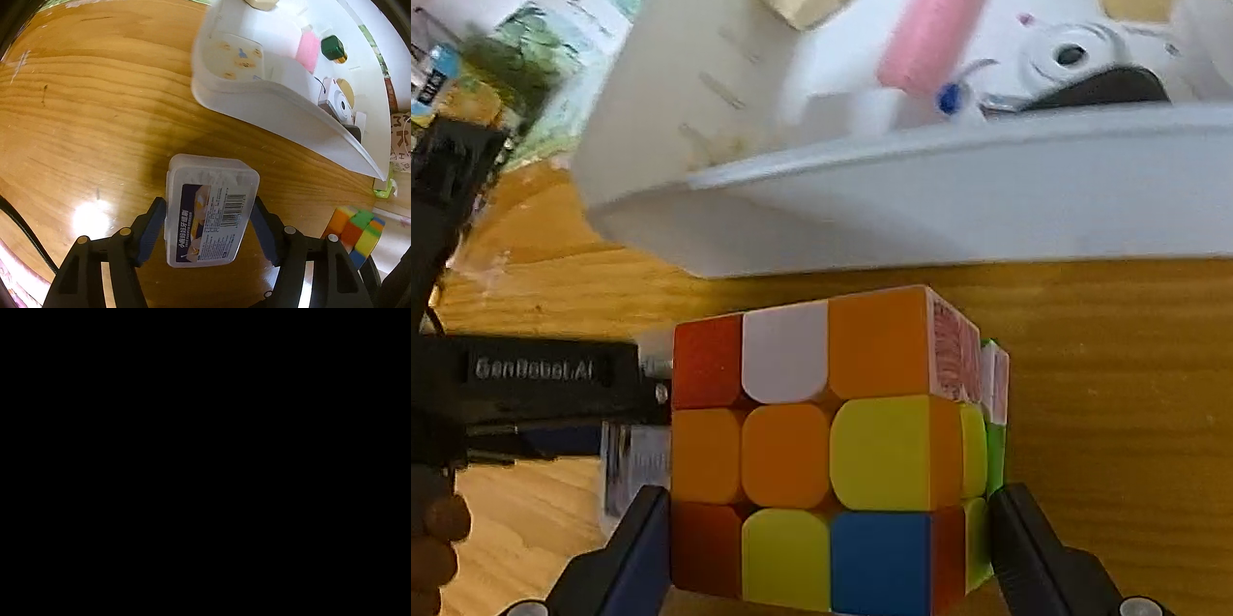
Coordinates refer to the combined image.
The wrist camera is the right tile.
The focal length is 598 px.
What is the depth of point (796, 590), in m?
0.10
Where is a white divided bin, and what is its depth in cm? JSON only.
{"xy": [1019, 197], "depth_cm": 16.2}
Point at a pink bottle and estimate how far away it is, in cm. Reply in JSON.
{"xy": [932, 23], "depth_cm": 25.0}
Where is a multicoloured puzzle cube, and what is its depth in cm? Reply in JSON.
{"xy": [827, 460], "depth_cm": 10.0}
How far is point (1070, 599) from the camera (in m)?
0.08
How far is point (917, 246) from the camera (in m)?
0.21
